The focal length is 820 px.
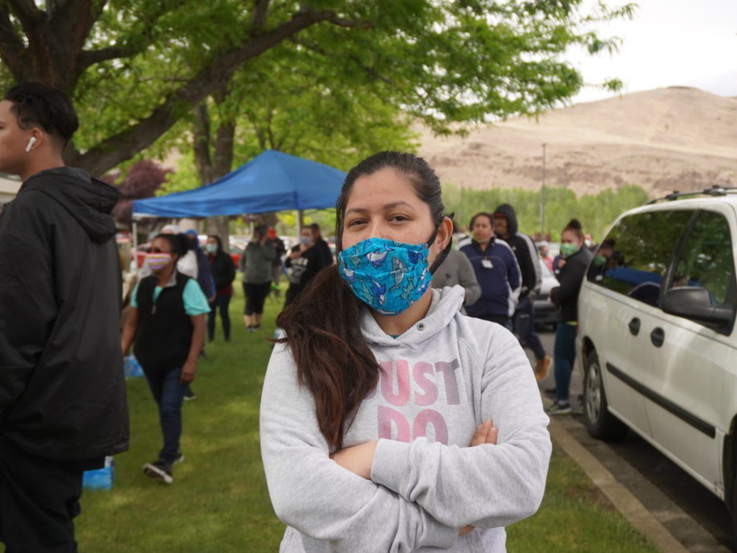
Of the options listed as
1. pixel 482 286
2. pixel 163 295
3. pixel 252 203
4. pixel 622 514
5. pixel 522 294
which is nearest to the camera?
pixel 622 514

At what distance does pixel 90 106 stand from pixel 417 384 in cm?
1111

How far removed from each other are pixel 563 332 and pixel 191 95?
4.56 metres

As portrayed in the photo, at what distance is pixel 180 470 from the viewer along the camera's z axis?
5976 mm

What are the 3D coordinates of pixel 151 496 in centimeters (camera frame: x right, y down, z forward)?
(-142, 144, 537)

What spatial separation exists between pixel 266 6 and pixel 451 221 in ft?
24.1

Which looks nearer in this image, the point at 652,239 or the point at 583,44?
the point at 652,239

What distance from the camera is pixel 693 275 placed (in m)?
4.82

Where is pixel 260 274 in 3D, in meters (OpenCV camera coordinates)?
(-1.91, -0.04, 14.58)

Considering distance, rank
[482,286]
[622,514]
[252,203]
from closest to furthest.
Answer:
[622,514] → [482,286] → [252,203]

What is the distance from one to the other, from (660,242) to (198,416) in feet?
14.8

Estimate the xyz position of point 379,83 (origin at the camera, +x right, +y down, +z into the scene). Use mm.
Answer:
(167, -2828, 11991)

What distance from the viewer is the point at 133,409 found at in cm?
800

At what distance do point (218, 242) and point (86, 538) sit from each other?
9013 mm

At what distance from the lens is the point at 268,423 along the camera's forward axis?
1.79 meters

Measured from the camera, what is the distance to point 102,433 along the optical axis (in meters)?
2.94

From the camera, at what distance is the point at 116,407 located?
9.88ft

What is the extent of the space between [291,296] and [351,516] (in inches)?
420

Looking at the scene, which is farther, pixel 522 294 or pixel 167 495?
pixel 522 294

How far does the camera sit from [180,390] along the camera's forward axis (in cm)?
570

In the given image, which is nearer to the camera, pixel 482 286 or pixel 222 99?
pixel 482 286

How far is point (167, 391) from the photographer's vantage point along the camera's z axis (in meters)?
5.68

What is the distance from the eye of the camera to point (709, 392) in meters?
4.17
